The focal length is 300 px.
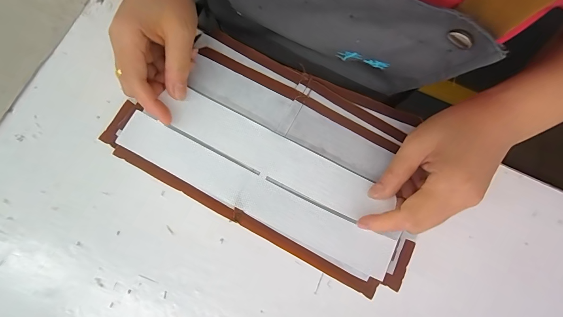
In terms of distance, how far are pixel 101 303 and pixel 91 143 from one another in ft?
0.432

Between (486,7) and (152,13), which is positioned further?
(152,13)

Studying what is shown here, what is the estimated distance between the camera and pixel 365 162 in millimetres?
254

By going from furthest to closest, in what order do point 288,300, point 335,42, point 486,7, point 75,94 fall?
point 75,94 → point 288,300 → point 335,42 → point 486,7

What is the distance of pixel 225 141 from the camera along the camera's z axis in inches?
9.94

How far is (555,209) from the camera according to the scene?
10.57 inches

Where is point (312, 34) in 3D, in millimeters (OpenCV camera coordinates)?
(21, -86, 209)

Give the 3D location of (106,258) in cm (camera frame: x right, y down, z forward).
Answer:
(-14.1, 8.1, 24.2)

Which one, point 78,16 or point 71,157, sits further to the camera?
point 78,16

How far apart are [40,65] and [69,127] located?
6.8 cm

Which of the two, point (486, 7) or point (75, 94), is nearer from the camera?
point (486, 7)

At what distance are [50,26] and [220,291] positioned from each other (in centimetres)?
28.9

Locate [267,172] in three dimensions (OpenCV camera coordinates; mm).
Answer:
(-12, 12, 249)

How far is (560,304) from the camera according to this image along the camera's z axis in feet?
0.843

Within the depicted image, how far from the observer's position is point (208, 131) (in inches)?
9.99

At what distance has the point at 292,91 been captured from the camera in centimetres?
26.7

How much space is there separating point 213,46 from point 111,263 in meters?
0.204

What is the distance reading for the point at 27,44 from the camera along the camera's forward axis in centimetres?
27.7

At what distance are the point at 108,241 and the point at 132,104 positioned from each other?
0.388ft

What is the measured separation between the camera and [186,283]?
240 millimetres

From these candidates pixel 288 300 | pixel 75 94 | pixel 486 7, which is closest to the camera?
pixel 486 7

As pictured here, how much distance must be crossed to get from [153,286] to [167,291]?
0.45 inches

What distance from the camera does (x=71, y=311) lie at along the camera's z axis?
0.233 m
